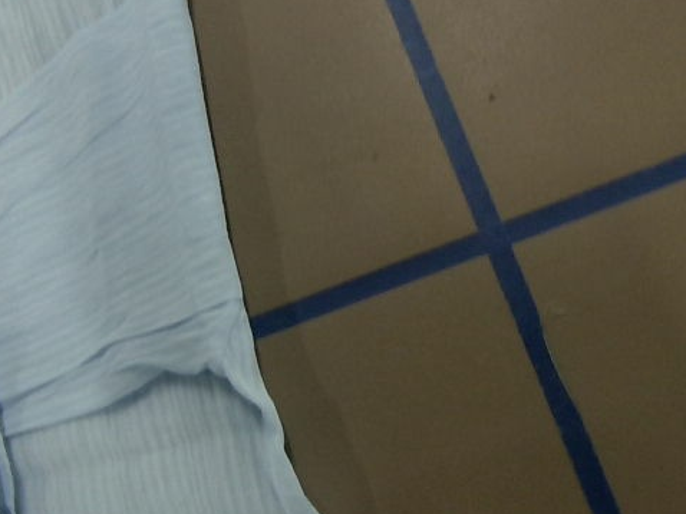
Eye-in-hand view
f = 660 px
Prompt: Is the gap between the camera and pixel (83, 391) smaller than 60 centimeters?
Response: Yes

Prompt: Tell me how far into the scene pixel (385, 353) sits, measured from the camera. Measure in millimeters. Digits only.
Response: 269

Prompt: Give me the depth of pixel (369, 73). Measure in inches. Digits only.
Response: 11.4

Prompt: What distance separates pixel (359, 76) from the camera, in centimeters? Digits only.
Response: 29.1

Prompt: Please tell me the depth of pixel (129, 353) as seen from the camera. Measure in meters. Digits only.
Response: 0.278

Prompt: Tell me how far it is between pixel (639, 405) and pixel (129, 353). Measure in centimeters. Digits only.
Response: 20.3

